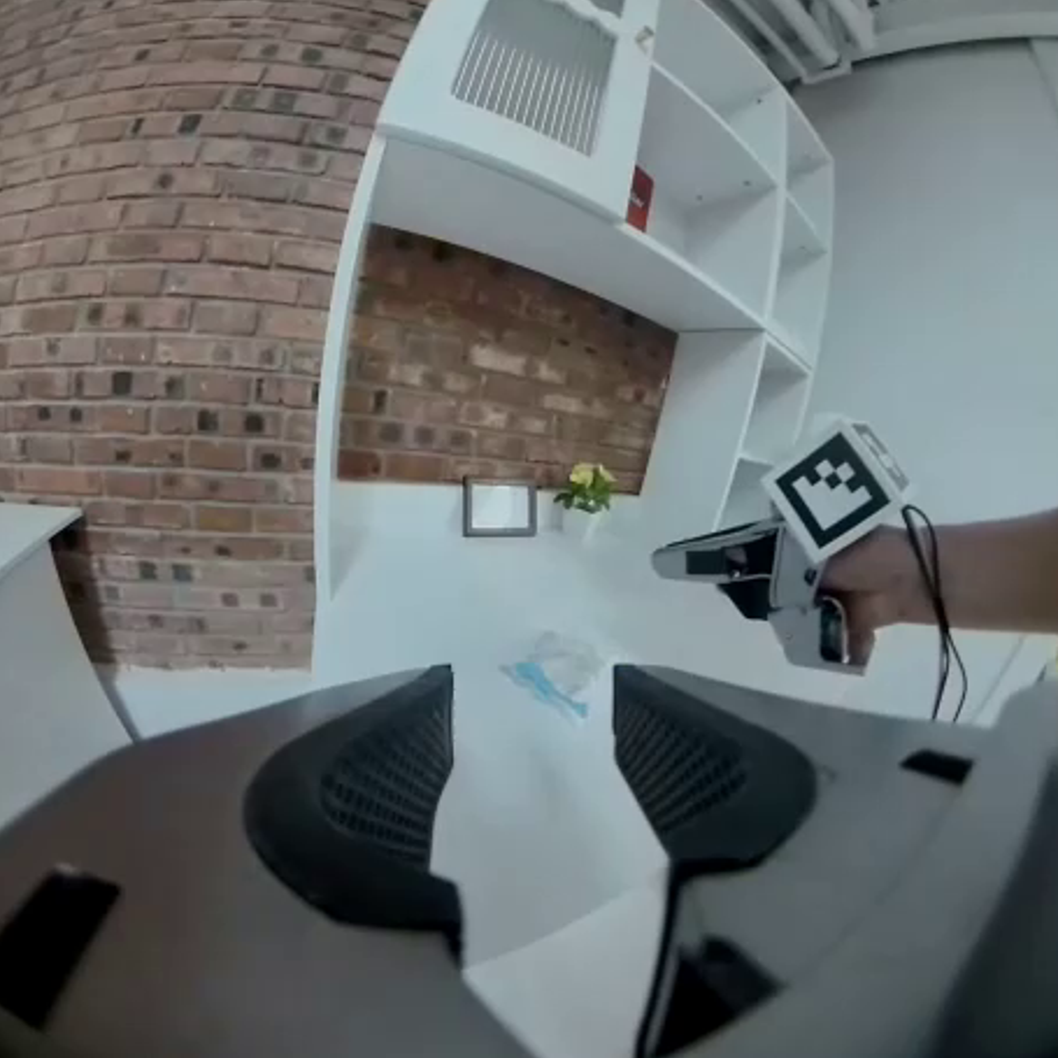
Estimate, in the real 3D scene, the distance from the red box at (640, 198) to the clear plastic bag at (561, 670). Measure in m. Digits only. 0.824
